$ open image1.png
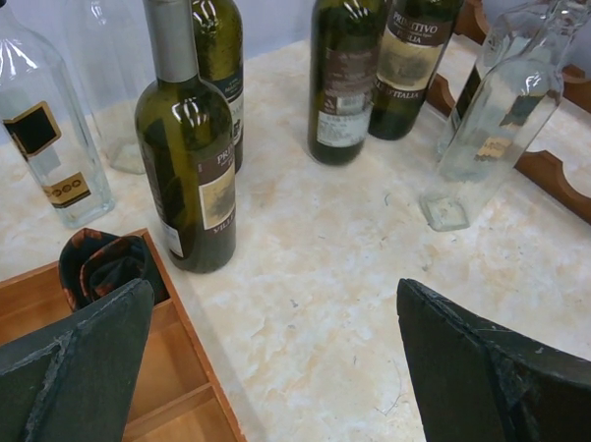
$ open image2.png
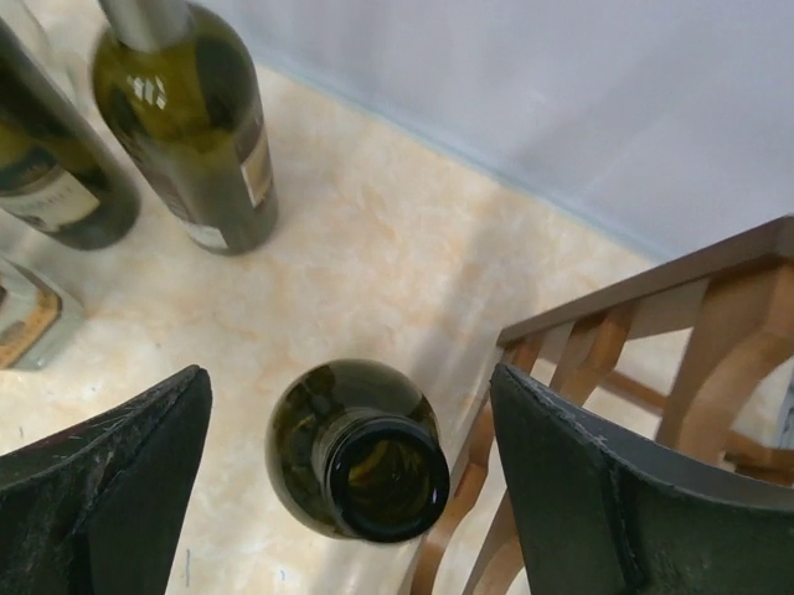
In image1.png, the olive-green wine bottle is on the left.
